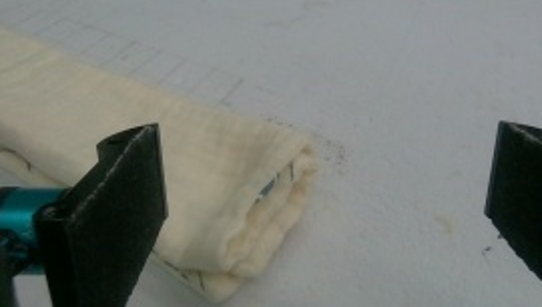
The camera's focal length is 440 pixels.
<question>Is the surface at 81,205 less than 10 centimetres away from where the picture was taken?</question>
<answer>yes</answer>
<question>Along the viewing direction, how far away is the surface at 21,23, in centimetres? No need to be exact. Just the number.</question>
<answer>28</answer>
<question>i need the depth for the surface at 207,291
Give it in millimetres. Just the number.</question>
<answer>156</answer>
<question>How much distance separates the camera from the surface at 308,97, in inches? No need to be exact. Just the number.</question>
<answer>10</answer>
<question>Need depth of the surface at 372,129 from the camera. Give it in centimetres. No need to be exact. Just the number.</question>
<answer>23</answer>
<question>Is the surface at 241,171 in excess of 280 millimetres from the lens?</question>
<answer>no</answer>
